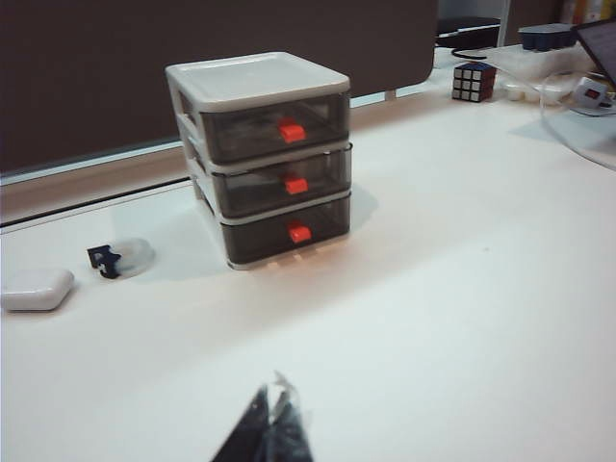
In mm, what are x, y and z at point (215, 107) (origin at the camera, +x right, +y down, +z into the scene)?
(-78, -97, 339)

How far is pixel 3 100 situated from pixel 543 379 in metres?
0.672

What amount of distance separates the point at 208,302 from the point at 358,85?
1.895 ft

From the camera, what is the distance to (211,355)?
325 millimetres

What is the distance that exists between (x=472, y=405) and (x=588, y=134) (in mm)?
576

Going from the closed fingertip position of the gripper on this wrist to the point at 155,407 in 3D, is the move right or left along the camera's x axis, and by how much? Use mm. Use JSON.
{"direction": "left", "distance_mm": 96}

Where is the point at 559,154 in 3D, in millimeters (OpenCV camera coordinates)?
(341, -109, 616)

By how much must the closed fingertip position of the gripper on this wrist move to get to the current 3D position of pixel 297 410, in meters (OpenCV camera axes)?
(-0.002, 0.077, 0.186)

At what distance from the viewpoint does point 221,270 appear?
1.364 feet

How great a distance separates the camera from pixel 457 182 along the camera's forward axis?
55.6 centimetres

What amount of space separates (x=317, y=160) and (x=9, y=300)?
0.286 meters

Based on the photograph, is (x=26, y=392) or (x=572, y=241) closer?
(x=26, y=392)

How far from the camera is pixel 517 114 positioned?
2.557ft

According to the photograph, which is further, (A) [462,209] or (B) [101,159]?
(B) [101,159]

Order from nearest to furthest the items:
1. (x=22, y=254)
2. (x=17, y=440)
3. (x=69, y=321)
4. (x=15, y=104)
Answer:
(x=17, y=440) → (x=69, y=321) → (x=22, y=254) → (x=15, y=104)

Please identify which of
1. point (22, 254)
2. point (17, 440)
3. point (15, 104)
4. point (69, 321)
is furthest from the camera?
point (15, 104)

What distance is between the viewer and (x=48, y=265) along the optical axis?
17.16 inches

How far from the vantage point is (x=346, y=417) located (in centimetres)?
27.5

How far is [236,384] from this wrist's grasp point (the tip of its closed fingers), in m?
0.222

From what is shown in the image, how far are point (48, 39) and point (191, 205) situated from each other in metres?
0.284

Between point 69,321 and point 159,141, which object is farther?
point 159,141

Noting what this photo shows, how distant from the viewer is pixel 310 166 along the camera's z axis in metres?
0.397

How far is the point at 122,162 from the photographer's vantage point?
0.668 metres

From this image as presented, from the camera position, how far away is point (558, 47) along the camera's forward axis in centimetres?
79.9

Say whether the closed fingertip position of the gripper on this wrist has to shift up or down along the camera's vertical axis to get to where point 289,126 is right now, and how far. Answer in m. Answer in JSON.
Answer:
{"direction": "up", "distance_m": 0.127}

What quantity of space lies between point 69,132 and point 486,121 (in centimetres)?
65.3

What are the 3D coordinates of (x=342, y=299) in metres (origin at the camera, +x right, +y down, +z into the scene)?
(0.022, 0.058, 0.372)
